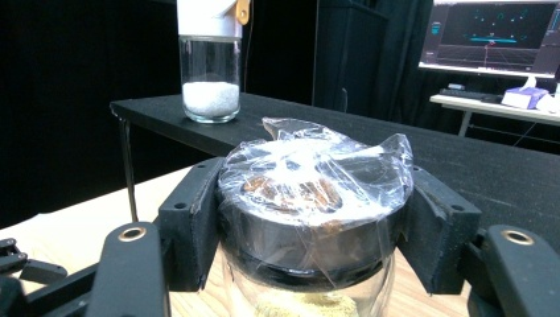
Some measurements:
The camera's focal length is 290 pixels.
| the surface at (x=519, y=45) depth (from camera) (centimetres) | 137 |
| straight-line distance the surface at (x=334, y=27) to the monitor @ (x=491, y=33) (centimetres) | 78 |
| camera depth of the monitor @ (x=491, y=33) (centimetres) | 142 |
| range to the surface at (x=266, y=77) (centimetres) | 157 |
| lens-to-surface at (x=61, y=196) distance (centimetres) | 114 |
